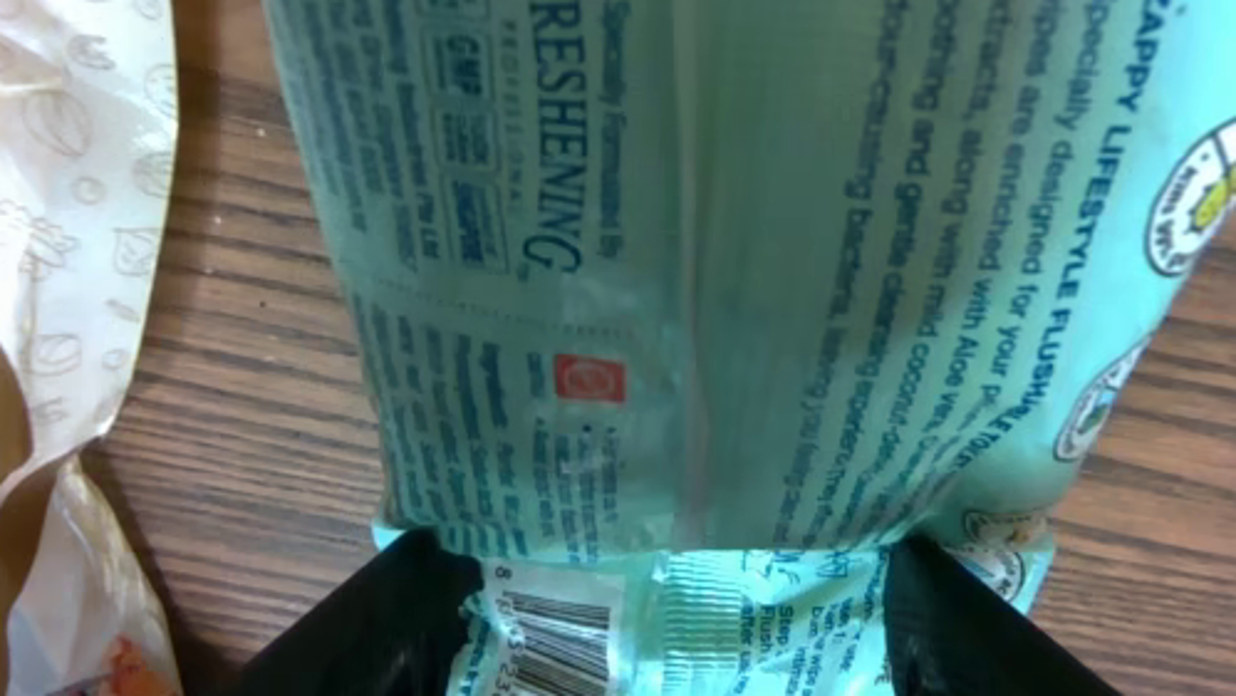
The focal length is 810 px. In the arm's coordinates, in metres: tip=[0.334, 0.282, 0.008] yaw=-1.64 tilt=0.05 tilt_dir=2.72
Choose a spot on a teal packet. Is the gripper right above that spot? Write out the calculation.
Teal packet: at (771, 172)
Spot straight below the gripper: (687, 576)
Offset right in the picture ≈ 0.006 m
Offset up in the picture ≈ 0.053 m
Picture right, in the arm's axes = (cos(yaw), sin(yaw)) = (cos(-1.64), sin(-1.64)) = (-0.069, -0.998)
Picture up, in the arm's axes = (-sin(yaw), cos(yaw)) = (0.998, -0.069)
Move = offset right · picture right + offset up · picture up = 0.006 · (-0.069, -0.998) + 0.053 · (0.998, -0.069) = (0.052, -0.010) m
Target = tip + move = (0.334, 0.282) + (0.052, -0.010) = (0.386, 0.272) m
Length of the move = √(0.052² + (-0.010)²) = 0.053 m
Lined up (within 0.02 m)? 0.053 ≥ 0.02, so no
